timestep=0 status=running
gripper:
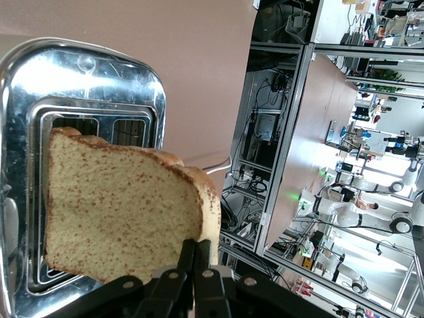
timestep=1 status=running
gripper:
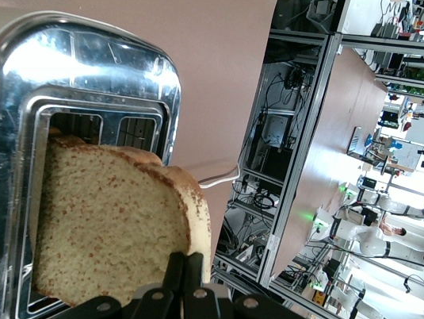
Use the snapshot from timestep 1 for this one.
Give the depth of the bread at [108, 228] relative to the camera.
17 cm.
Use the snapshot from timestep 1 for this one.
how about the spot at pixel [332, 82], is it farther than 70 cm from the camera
Yes.
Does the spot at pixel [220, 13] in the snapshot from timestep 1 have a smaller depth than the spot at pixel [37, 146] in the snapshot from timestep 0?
No.
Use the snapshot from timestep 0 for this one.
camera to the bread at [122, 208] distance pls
18 cm.
